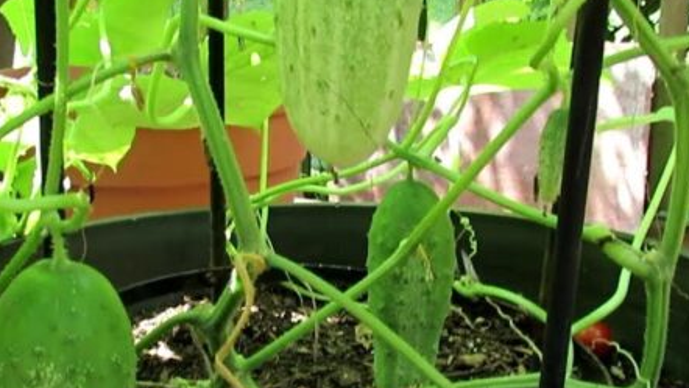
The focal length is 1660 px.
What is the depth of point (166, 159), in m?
1.526
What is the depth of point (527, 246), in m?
1.280
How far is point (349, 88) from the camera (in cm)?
77.8
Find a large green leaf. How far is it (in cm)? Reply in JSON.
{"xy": [142, 3], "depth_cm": 116.7}
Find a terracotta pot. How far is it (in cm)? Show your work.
Location: (186, 169)
Endpoints: (75, 186), (300, 144)
Size in pixels = √((300 - 75)² + (186 - 144)²) = 229 px
Actual size ≈ 21.3 cm
Depth = focal length · actual size / size in pixels = 1660 · 21.3 / 229 = 154.4 cm
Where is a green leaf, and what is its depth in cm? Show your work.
Location: (239, 81)
Endpoints: (148, 126), (275, 55)
Size in pixels = √((275 - 148)² + (126 - 55)²) = 145 px
Actual size ≈ 10.8 cm
Depth = focal length · actual size / size in pixels = 1660 · 10.8 / 145 = 123.6 cm
